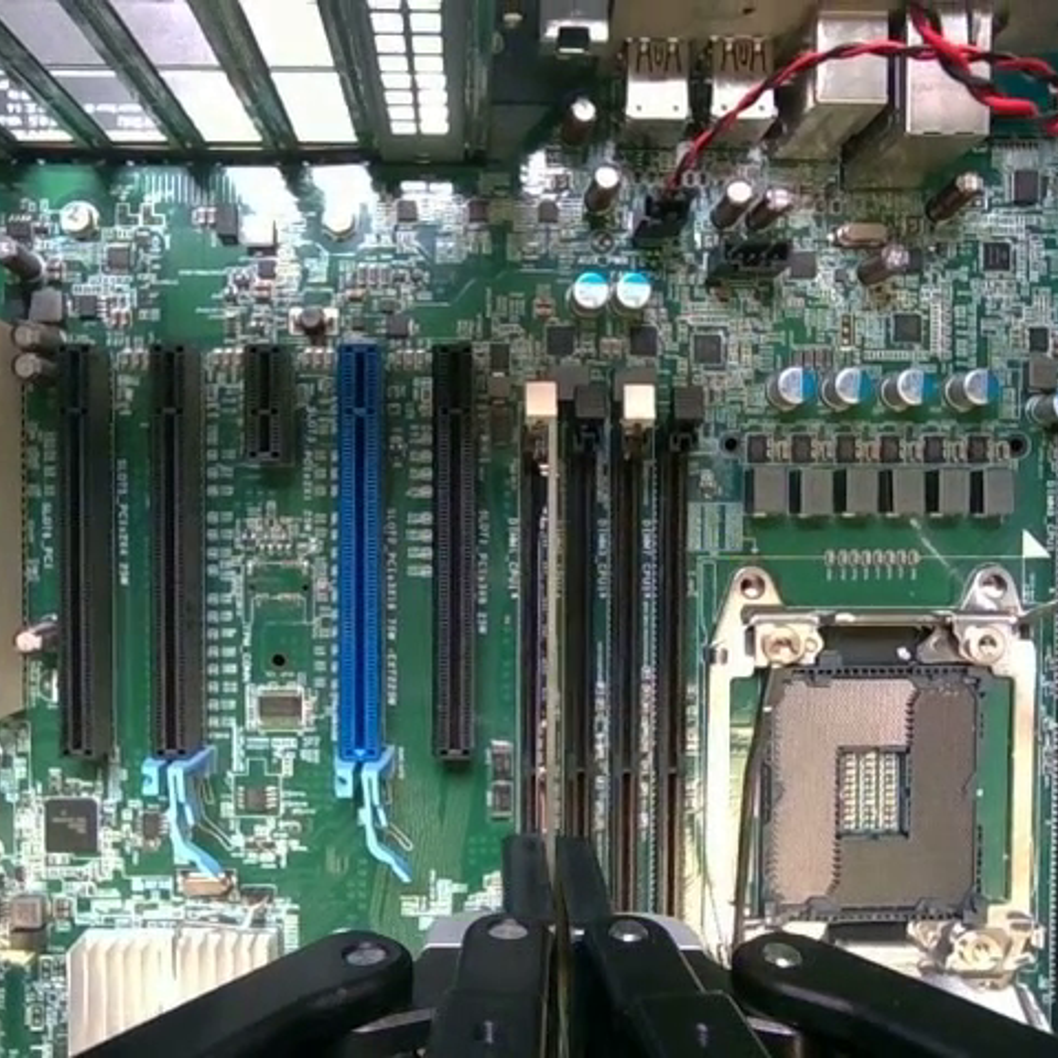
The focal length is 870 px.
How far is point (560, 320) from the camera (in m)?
0.197
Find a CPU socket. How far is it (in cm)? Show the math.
Position in the image: (871, 774)
Edges: (706, 749), (1036, 777)
Apparent span = √((1036 − 706)² + (777 − 749)²) = 331 px
Actual span ≈ 7.8 cm
Distance from the camera = focal length × actual span / apparent span = 870 × 7.8 / 331 = 20.5 cm
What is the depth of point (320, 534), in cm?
19.6
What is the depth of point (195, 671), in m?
0.195
